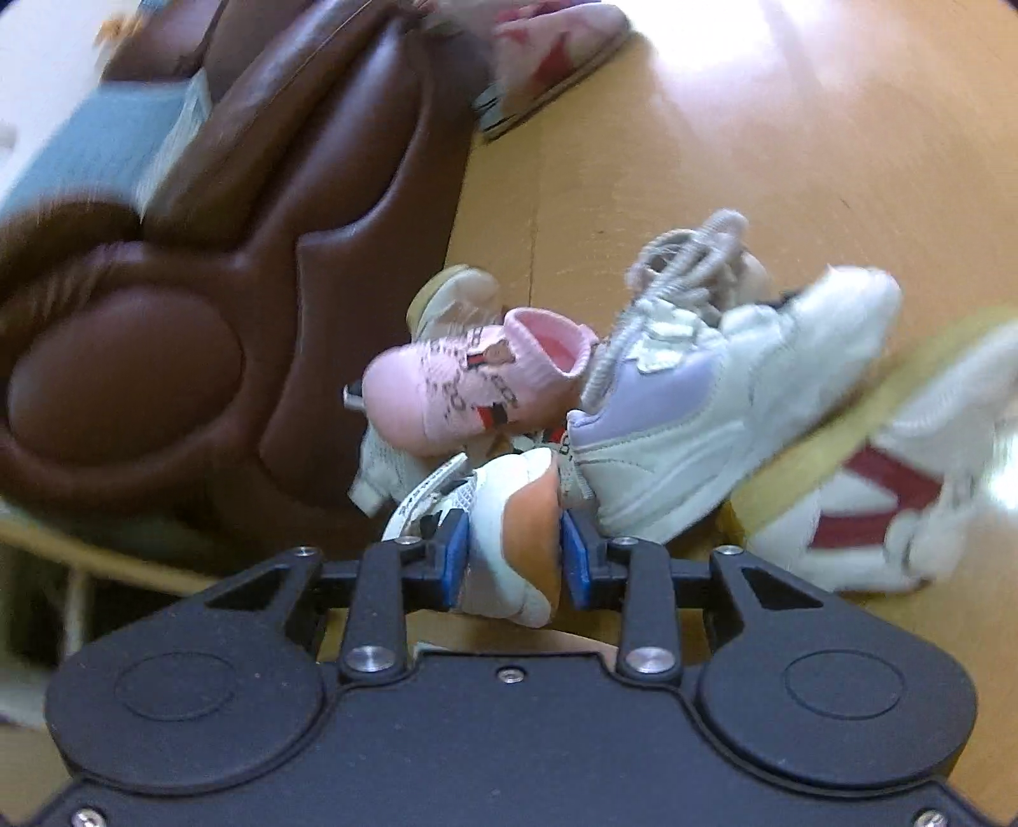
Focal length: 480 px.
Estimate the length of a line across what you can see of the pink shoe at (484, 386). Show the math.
Real size ≈ 5.4 cm
Edges: (467, 332), (498, 427)
Size in pixels = √((498 - 467)² + (427 - 332)²) = 100 px
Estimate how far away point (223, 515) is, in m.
0.297
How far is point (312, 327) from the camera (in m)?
0.363
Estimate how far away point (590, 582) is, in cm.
9.3
